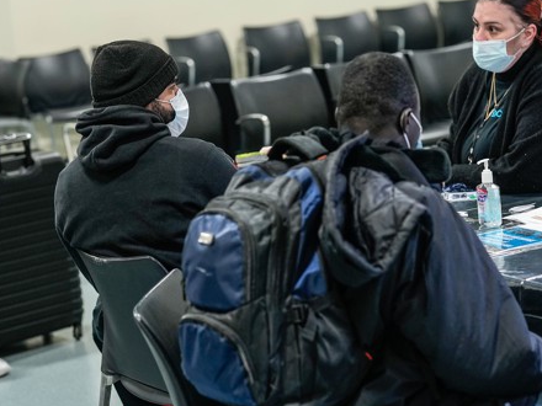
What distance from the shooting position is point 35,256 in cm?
430

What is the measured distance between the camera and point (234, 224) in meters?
1.83

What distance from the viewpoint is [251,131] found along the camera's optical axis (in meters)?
5.90

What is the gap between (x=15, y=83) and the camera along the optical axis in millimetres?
7447

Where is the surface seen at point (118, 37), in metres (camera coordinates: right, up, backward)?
(-1.02, 1.11, -8.10)

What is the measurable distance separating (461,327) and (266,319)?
0.31 meters

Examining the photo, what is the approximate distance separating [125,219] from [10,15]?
217 inches

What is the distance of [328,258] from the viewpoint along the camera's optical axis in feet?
6.08

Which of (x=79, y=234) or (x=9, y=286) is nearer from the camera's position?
(x=79, y=234)

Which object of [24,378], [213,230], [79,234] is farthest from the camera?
[24,378]

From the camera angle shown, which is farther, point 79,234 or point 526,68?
point 526,68

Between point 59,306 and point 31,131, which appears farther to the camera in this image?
point 31,131

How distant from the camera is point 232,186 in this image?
2.00m

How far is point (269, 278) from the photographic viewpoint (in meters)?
1.84

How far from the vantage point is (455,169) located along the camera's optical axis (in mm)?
3348

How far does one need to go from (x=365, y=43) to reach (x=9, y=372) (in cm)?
482

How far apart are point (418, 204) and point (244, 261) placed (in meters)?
0.28

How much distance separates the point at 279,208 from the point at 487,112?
68.2 inches

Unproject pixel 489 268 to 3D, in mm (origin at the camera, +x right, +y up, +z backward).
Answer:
(359, -108, -1961)

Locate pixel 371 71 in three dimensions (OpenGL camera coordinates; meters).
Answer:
(0.18, 0.24, -2.16)

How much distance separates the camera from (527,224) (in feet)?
9.28

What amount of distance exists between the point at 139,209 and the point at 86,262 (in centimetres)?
16

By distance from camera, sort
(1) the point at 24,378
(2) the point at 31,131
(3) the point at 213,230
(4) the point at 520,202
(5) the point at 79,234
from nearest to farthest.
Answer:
1. (3) the point at 213,230
2. (5) the point at 79,234
3. (4) the point at 520,202
4. (1) the point at 24,378
5. (2) the point at 31,131
